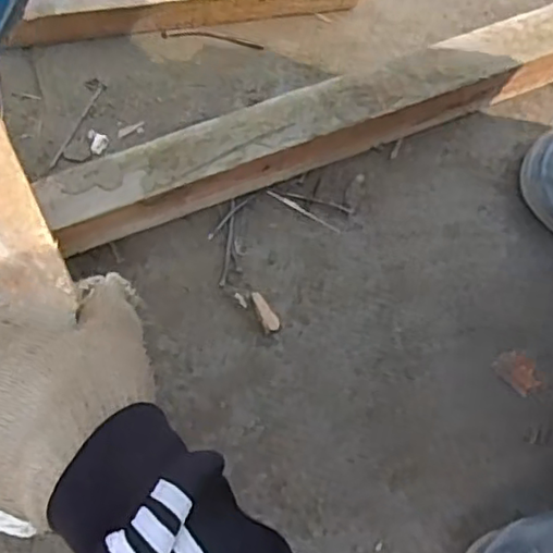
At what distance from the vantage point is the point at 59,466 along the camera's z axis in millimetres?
307

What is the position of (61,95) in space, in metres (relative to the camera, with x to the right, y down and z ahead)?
(-0.166, -0.140, 0.517)

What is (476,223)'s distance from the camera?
0.548 m

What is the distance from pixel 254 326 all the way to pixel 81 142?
0.190 metres

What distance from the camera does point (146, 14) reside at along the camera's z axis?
51.6 centimetres

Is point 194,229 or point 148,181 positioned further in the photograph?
point 194,229

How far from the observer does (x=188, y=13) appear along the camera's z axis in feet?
1.725

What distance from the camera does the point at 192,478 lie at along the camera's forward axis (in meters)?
0.296

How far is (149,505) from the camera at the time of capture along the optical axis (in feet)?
0.922

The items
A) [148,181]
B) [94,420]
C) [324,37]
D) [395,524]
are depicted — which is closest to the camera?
[94,420]

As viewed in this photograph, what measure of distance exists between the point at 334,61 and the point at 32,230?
0.295 metres

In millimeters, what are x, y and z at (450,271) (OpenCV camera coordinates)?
(126, -5, 537)

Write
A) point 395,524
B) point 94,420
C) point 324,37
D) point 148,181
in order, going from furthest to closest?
point 324,37
point 395,524
point 148,181
point 94,420

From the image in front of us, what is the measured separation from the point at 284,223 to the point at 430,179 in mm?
121

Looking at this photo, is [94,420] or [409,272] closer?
[94,420]

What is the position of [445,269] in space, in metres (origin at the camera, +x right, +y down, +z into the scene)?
(0.123, -0.006, 0.537)

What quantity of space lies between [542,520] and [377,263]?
195mm

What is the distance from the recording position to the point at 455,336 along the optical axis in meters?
0.527

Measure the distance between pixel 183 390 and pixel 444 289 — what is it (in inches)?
8.08

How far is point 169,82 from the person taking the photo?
1.747 feet

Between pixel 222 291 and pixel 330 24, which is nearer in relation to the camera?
pixel 222 291

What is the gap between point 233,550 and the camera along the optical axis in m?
0.286

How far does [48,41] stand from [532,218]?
395 mm
